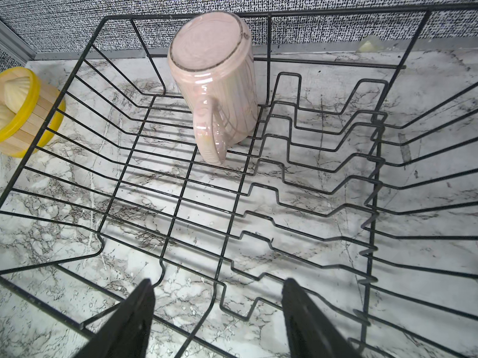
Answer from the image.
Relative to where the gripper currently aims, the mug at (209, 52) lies 9 mm to the left and 100 mm up.
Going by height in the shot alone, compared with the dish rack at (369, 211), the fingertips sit lower.
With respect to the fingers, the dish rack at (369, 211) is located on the right.
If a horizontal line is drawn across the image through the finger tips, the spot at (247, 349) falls below it.
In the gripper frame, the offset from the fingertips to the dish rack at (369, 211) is 179 mm to the right, 54 mm down and 137 mm forward.
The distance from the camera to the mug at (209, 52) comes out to 187 mm.
